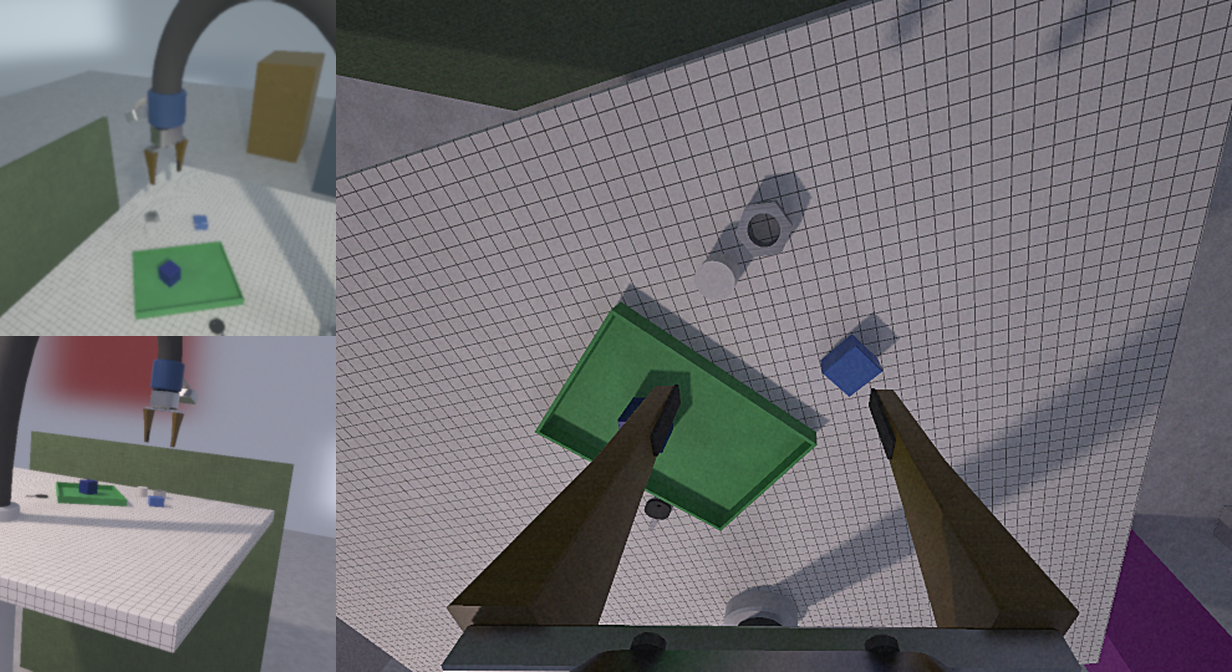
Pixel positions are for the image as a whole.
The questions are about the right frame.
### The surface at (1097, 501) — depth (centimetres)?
Maybe 34.1 cm.

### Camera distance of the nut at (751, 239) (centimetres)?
It's 23.2 cm away.

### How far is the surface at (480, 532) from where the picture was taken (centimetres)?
It's 38.9 cm away.

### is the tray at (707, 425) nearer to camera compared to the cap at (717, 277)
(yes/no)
no

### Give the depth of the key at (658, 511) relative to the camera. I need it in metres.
0.360 m.

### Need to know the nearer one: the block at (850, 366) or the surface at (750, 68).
The surface at (750, 68), it seems.

